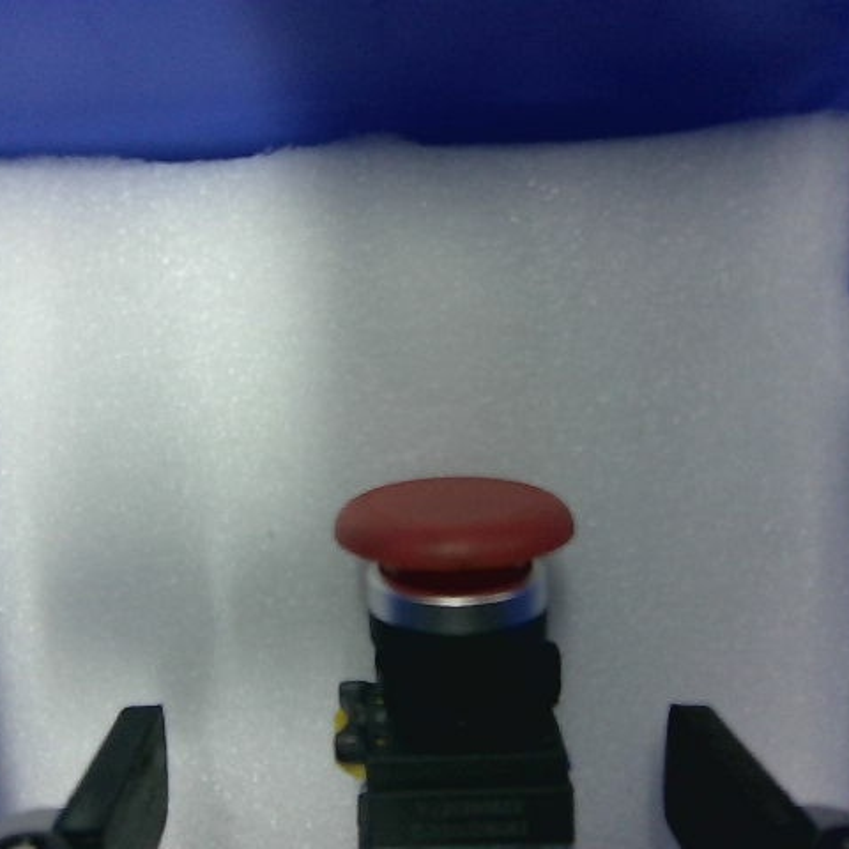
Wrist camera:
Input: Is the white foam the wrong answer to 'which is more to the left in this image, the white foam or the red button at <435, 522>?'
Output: no
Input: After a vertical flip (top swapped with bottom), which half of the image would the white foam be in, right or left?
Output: left
